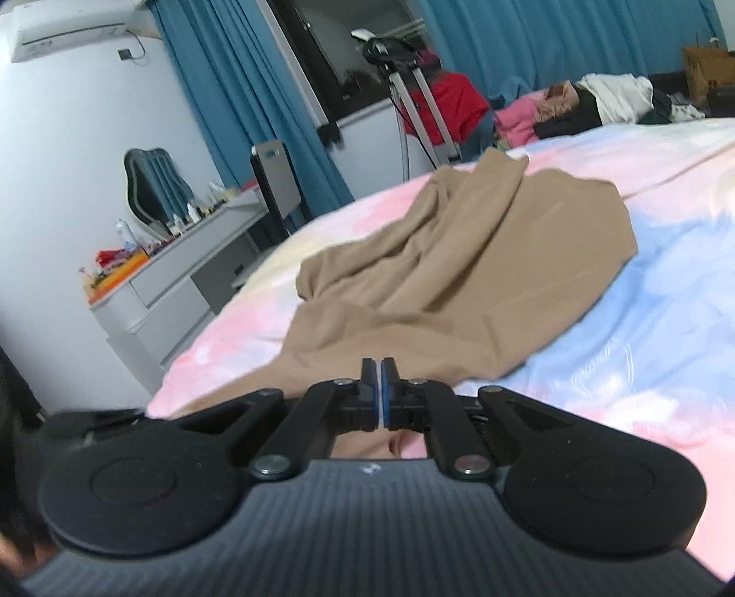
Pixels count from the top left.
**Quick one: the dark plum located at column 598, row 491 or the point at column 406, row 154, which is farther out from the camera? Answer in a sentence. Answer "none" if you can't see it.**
none

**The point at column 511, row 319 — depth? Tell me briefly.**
Looks like 25.0 centimeters.

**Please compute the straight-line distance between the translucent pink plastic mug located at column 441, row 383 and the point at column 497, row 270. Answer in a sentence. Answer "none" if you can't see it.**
none

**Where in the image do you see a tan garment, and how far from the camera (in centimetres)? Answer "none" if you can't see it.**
column 460, row 267, 32.4 centimeters

